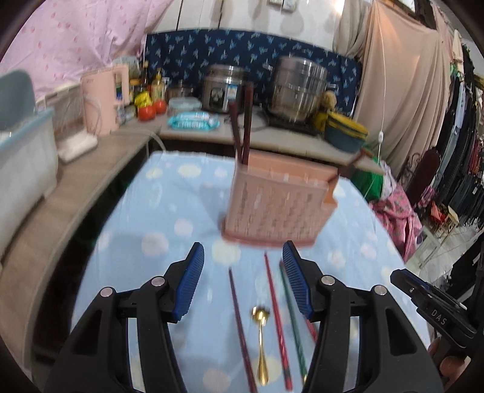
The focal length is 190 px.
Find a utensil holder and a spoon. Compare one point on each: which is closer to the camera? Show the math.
Utensil holder: pixel (281, 197), depth: about 26.1 cm
Spoon: pixel (261, 314), depth: about 22.0 cm
Compare the depths: 22.0 < 26.1
Closer: spoon
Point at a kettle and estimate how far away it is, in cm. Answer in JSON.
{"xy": [105, 85], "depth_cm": 40.4}
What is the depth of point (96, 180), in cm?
31.6
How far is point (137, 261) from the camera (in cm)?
25.0
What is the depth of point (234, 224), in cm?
29.8
